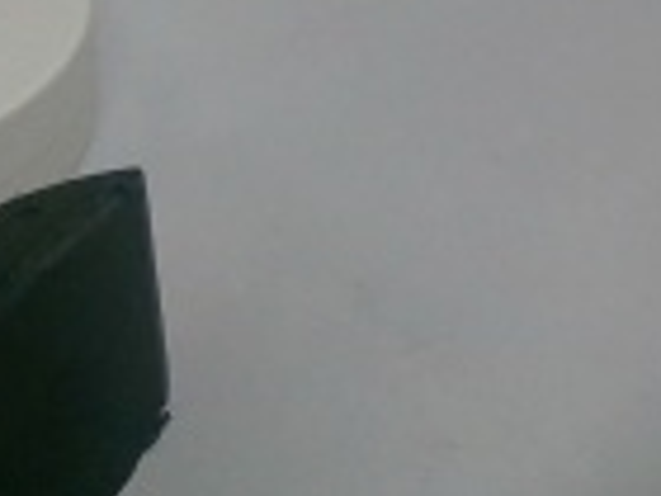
3D dist the spot at pixel x=214, y=172 to the spot at pixel x=35, y=351 = 158 mm
larger camera distance the spot at pixel x=403, y=167 or the spot at pixel x=87, y=233 = the spot at pixel x=403, y=167
the spot at pixel x=422, y=455 vs the spot at pixel x=35, y=351 depth delta = 116 mm
